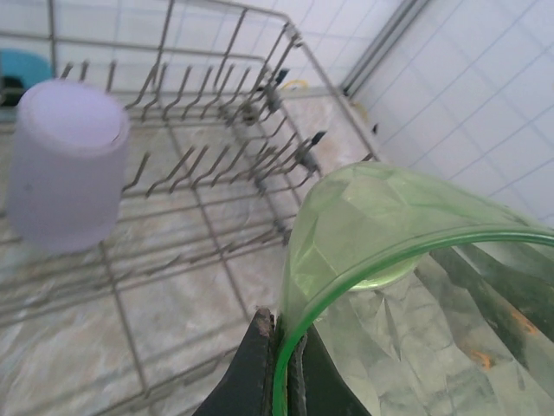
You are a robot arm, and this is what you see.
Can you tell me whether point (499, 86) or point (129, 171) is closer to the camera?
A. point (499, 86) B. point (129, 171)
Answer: B
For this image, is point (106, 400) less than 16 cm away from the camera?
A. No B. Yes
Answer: A
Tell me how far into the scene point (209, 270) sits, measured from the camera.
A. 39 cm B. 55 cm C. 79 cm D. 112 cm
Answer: A
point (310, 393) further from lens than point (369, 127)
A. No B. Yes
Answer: A
